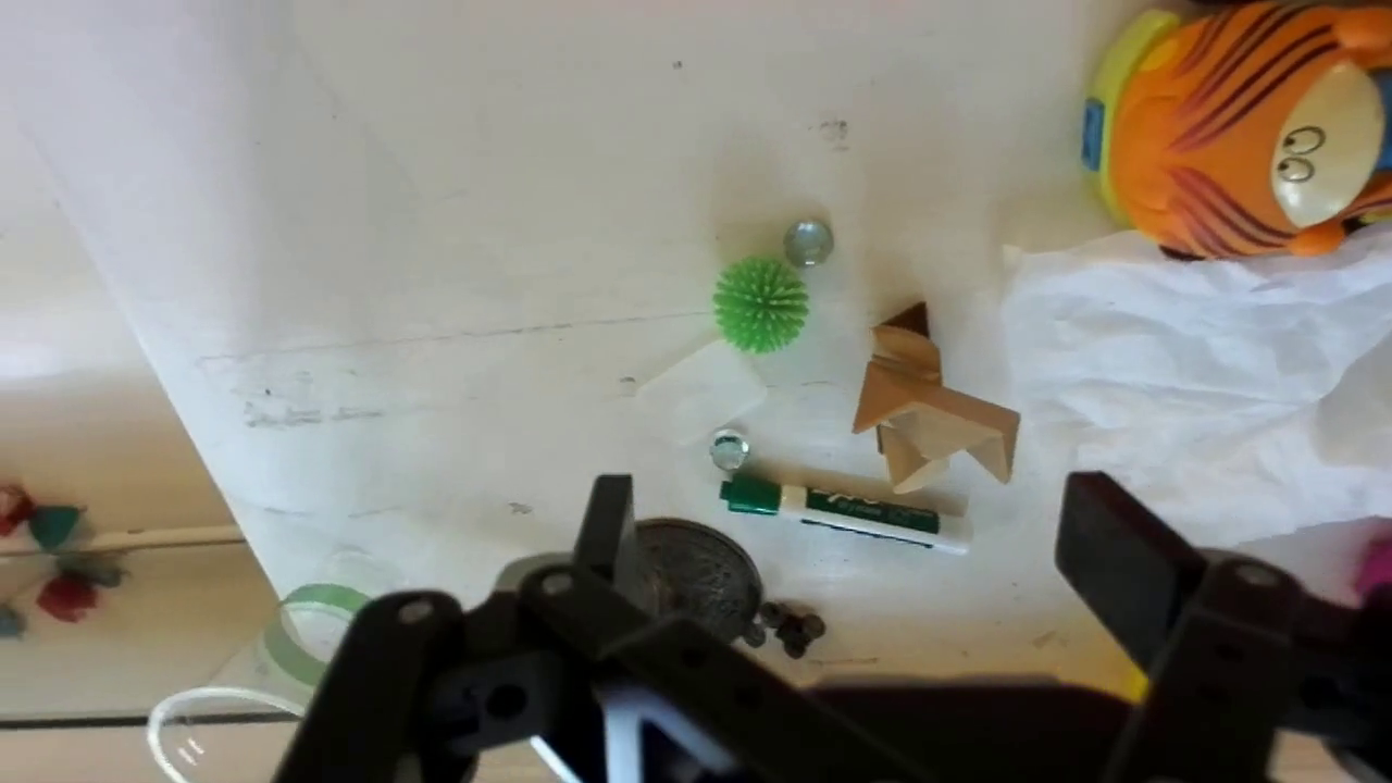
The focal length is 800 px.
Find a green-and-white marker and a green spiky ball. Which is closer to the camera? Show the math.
Green-and-white marker: at (752, 496), depth ~ 37.4 cm
Green spiky ball: at (761, 291), depth ~ 30.7 cm
Compare the depths: 30.7 < 37.4
Closer to the camera: green spiky ball
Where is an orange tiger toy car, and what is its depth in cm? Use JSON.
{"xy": [1240, 101], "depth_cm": 23.5}
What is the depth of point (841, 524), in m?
0.377
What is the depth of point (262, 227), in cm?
33.7
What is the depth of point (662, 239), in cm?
32.5
